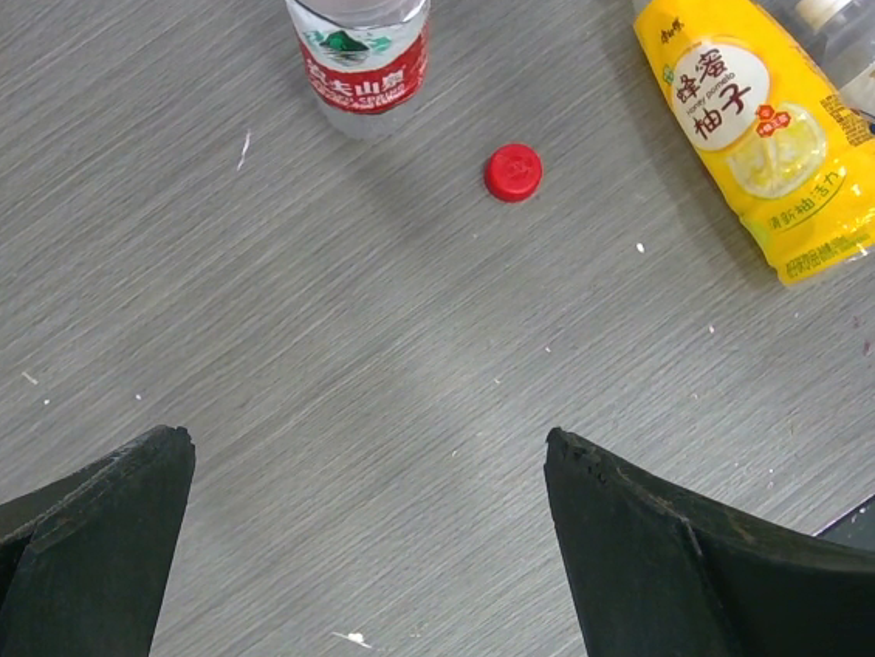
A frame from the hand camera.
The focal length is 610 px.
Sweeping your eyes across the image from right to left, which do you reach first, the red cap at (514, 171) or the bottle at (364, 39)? the red cap
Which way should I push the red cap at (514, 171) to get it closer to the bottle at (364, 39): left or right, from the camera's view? left
